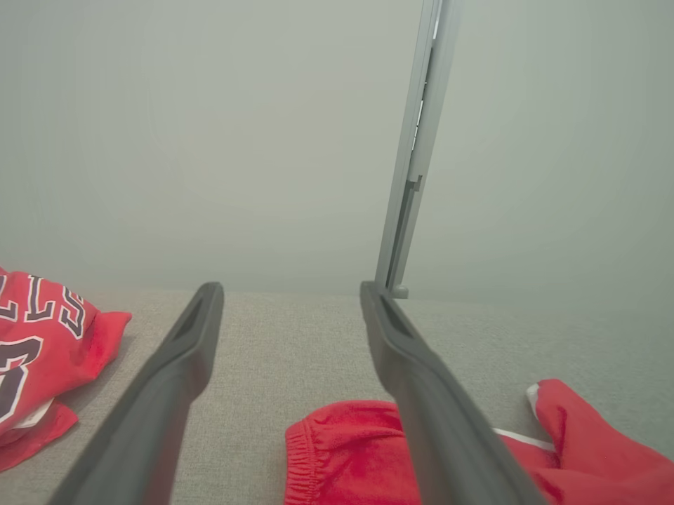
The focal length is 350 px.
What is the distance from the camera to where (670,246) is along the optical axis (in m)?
0.94

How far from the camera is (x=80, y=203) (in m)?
0.66

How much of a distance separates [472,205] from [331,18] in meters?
0.48

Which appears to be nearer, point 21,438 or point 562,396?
point 21,438

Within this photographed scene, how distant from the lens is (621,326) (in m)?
0.52

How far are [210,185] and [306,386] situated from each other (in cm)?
51.7

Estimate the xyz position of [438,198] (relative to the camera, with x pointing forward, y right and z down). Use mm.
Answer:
(801, 222, -119)

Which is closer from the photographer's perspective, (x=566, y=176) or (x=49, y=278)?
(x=49, y=278)

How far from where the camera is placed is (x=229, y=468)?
0.23 meters

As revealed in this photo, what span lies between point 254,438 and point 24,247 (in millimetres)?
738

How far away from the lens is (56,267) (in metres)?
0.69

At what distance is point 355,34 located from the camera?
25.09 inches

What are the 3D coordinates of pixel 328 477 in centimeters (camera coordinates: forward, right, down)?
(21.0, -0.5, 13.2)

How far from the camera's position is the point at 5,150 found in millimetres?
591

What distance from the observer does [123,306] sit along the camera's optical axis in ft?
1.33

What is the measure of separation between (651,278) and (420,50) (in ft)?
2.77

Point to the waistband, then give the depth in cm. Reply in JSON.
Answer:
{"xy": [300, 466], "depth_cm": 20.5}

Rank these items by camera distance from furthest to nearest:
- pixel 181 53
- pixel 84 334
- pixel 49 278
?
1. pixel 49 278
2. pixel 181 53
3. pixel 84 334
